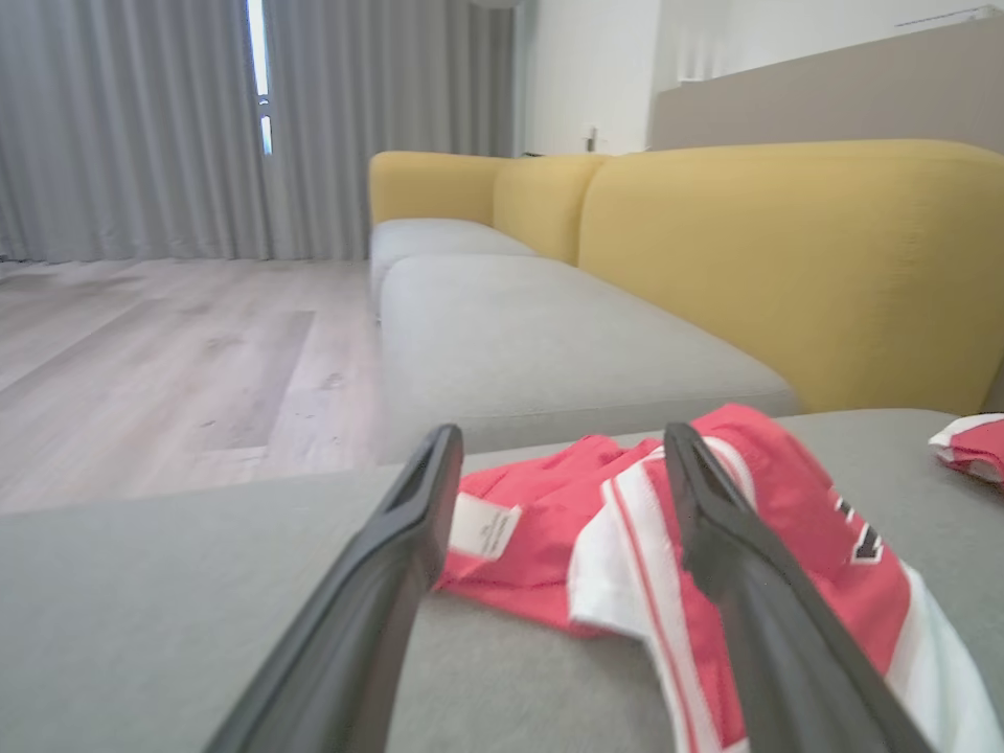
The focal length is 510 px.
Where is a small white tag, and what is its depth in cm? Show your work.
Pixel: (482, 521)
Edges: (475, 555), (489, 502)
Size in pixels = √((489 - 475)² + (555 - 502)²) = 55 px
True size ≈ 2.6 cm
Depth = focal length · true size / size in pixels = 510 · 2.6 / 55 = 24.1 cm
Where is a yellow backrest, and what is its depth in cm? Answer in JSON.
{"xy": [840, 252], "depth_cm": 71.4}
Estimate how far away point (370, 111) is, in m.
3.111
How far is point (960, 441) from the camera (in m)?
0.393
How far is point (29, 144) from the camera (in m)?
2.597
